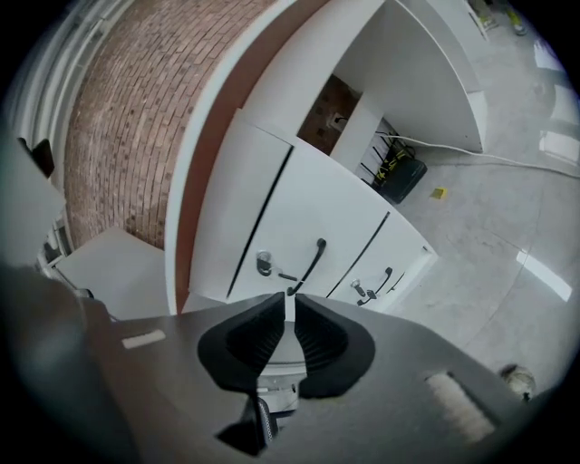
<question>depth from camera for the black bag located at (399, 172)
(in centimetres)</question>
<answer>approx. 63.3 centimetres</answer>
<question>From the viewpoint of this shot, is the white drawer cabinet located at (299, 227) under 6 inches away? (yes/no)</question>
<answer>no</answer>
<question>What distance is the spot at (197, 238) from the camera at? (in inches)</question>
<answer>approx. 7.2 inches</answer>
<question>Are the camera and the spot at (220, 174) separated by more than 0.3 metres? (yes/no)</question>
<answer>no</answer>
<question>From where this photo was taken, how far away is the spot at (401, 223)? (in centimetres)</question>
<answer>approx. 24.1 centimetres</answer>
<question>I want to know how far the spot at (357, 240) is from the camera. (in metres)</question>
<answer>approx. 0.233 metres</answer>
